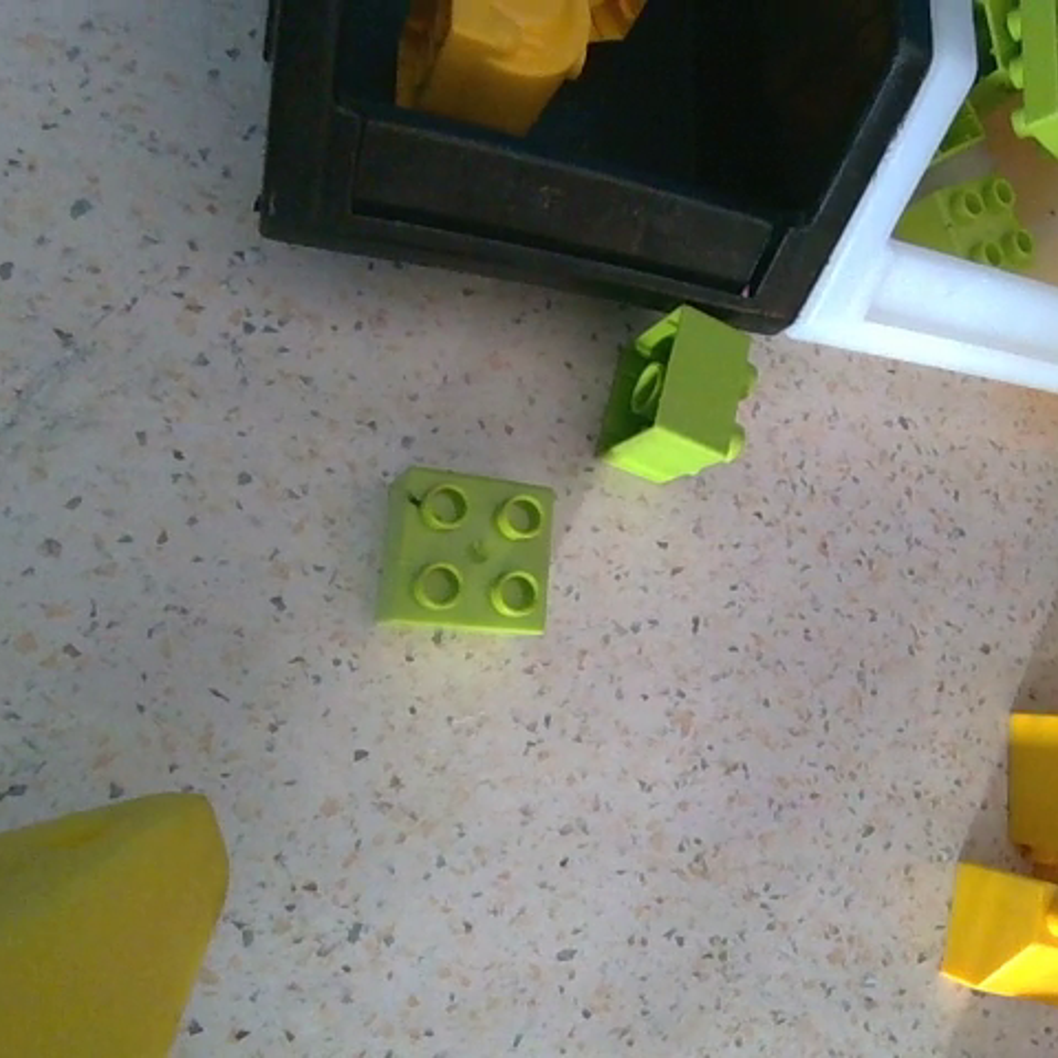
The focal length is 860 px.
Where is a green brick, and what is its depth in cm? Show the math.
Pixel: (466, 554)
Edges: (385, 544), (549, 560)
Size in pixels = √((549 − 385)² + (560 − 544)²) = 165 px
Actual size ≈ 3.4 cm
Distance = focal length × actual size / size in pixels = 860 × 3.4 / 165 = 17.7 cm
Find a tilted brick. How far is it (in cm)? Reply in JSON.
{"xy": [679, 395], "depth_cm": 18.9}
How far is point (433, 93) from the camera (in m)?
0.172
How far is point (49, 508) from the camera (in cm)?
15.9
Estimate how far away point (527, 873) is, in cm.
19.0
